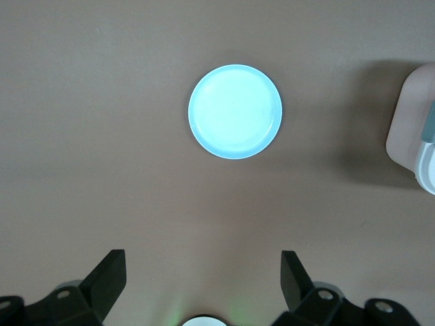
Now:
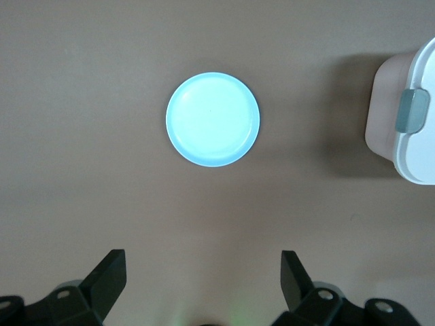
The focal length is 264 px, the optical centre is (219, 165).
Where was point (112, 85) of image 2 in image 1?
[139, 69]
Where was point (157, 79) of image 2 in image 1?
[183, 66]
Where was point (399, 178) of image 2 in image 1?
[419, 189]
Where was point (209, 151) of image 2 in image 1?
[227, 143]
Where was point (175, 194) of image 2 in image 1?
[188, 182]
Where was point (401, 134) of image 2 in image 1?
[426, 145]
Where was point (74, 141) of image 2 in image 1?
[96, 120]
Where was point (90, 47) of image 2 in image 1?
[121, 28]
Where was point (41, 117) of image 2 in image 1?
[66, 94]
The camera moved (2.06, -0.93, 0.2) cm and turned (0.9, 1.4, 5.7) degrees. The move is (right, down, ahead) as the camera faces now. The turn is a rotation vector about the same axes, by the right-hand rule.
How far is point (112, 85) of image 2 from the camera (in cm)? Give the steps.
In image 1: (139, 69)
Lens distortion: small
Without the rotation = (139, 69) rotated by (-0.9, -1.4, -5.7) degrees = (123, 82)
Disparity in x = 123 - 112 = 11 px
Pixels from centre = 123 - 219 = -96 px
Depth = (focal length * move right - pixels from centre * move ahead) / disparity = (264 * 2.06 - (-96) * 0.2) / 11 = (543.84 - (-19.2)) / 11 = 563.04 / 11 = 51.2 cm
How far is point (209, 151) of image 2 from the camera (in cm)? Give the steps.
In image 1: (227, 143)
Lens distortion: small
Without the rotation = (227, 143) rotated by (-0.9, -1.4, -5.7) degrees = (219, 147)
Disparity in x = 219 - 209 = 10 px
Pixels from centre = 219 - 219 = 0 px
Depth = (focal length * move right - pixels from centre * move ahead) / disparity = (264 * 2.06 - 0 * 0.2) / 10 = (543.84 - 0) / 10 = 543.84 / 10 = 54.4 cm
